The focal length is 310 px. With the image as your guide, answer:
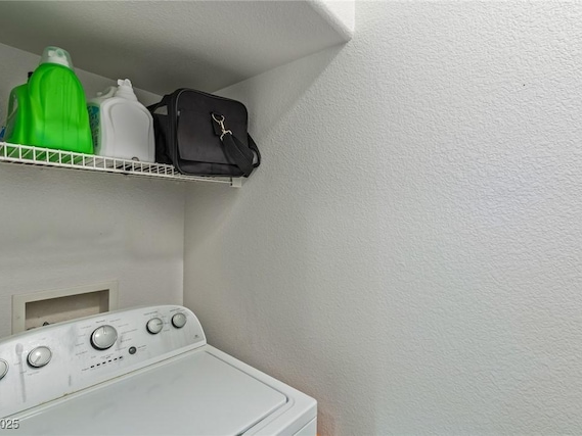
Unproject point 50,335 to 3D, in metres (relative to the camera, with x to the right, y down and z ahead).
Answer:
(-0.74, 0.36, 0.95)

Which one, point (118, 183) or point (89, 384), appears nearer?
point (89, 384)

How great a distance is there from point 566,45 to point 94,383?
152 centimetres

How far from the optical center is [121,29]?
37.6 inches

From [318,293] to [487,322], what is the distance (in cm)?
49

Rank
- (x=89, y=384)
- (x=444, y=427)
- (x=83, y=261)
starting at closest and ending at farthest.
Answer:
(x=444, y=427) < (x=89, y=384) < (x=83, y=261)

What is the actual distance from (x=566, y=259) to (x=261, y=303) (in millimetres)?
939

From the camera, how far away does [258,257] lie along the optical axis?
1249mm

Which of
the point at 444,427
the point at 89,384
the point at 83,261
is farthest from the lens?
the point at 83,261

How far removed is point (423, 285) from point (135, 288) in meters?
1.21

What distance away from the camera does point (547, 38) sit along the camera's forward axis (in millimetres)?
683

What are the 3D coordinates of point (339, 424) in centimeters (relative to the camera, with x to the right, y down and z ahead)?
(16, 67, 101)

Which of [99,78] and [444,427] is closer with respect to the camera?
[444,427]

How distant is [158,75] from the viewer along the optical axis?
1.26 meters

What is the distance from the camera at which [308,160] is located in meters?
1.10

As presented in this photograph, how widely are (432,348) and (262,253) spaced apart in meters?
0.67

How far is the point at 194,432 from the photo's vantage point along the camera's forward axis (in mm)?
769

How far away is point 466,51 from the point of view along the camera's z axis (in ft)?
2.58

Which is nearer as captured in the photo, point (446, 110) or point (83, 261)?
point (446, 110)

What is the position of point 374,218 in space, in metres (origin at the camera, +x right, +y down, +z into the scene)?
(0.25, 0.00, 0.94)

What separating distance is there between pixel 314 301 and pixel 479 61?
2.73ft

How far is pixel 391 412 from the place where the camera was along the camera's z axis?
901mm

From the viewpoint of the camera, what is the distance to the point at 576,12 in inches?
25.8
